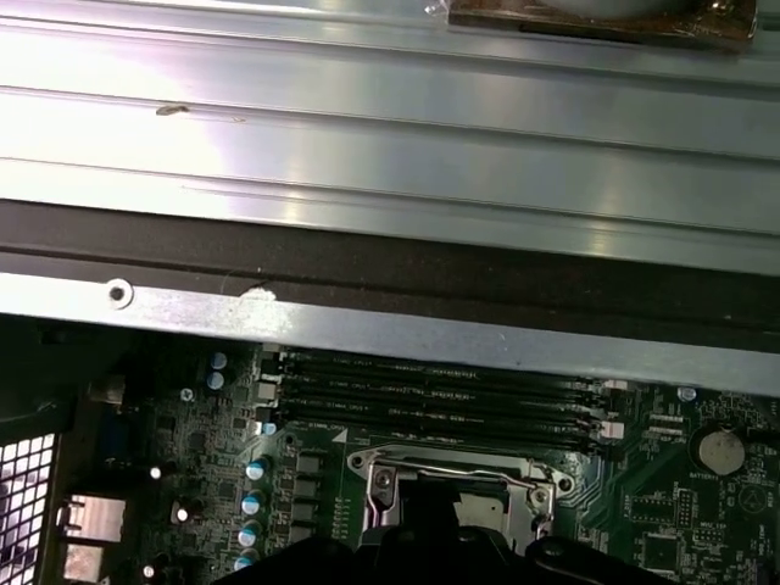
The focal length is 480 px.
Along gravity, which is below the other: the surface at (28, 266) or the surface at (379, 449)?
The surface at (379, 449).
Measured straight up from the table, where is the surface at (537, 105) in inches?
0.0in.
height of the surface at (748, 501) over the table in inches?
1.3in.
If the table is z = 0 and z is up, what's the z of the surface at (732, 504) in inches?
1.4in.
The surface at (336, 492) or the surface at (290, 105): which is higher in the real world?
The surface at (336, 492).
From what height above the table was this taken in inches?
10.0in.
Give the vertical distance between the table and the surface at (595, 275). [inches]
7.0in.
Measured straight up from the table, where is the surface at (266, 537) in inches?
1.5in.
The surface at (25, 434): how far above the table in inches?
3.5in.
